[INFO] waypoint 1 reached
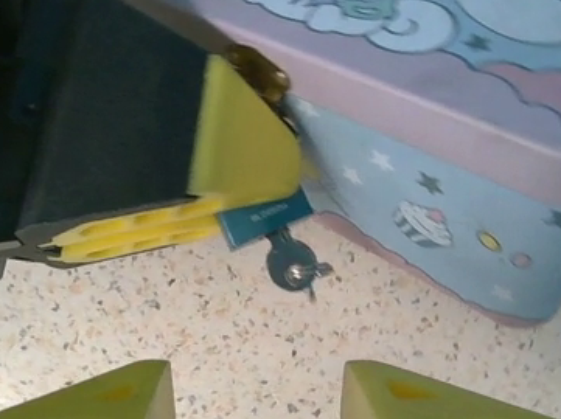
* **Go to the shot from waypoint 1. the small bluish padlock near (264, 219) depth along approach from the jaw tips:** 68 millimetres
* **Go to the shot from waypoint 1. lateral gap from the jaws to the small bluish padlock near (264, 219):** right 3 millimetres
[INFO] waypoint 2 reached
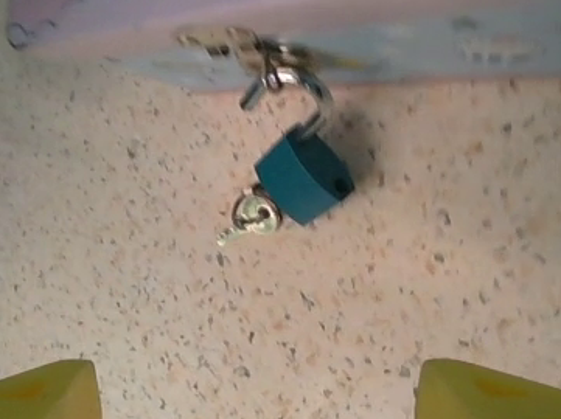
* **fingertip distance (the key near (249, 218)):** 112 millimetres
